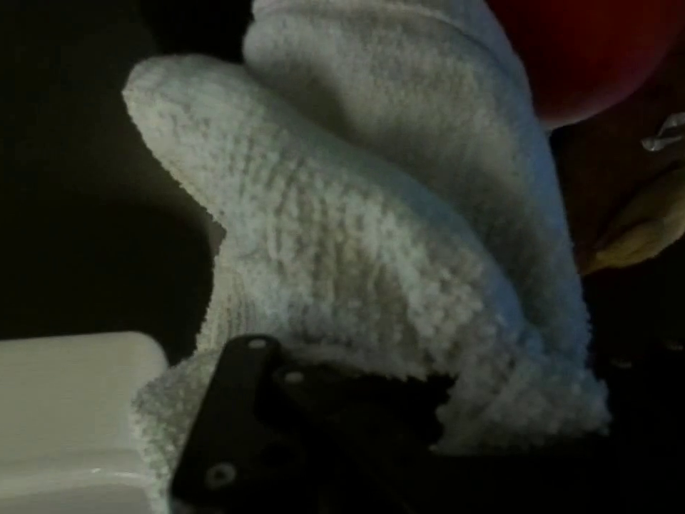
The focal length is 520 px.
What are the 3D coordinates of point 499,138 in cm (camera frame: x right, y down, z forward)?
(3.9, -3.0, 13.0)

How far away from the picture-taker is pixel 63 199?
8.95 inches

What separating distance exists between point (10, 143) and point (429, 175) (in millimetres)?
168

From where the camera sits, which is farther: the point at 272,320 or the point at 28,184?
the point at 28,184

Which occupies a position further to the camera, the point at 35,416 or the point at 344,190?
the point at 35,416

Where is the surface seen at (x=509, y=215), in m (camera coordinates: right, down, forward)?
(0.041, -0.010, 0.127)

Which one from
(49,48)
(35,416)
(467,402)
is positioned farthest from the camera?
(35,416)

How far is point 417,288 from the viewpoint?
11.4cm

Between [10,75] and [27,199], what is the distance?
0.055 metres

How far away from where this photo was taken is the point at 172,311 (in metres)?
0.287

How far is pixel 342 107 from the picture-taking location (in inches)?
5.57

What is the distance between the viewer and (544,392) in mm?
99

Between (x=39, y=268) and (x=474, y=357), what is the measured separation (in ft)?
0.730

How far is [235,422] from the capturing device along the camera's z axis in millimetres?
95

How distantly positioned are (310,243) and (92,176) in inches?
5.56

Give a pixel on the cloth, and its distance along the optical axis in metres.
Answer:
[344,235], 0.122 metres

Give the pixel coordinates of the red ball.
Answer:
[585, 57]

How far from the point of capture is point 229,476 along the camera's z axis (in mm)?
82

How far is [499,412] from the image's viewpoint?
0.330 feet
